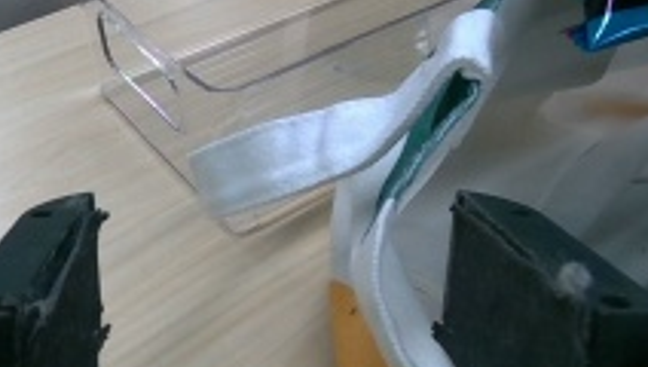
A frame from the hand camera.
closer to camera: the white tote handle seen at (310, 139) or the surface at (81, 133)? the white tote handle seen at (310, 139)
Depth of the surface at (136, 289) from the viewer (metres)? 0.278 metres
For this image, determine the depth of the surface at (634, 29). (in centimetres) 17.5 centimetres
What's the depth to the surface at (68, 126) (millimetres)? 360 millimetres
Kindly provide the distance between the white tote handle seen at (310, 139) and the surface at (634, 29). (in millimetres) 84 millimetres
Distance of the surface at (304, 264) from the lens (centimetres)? 29.3 centimetres
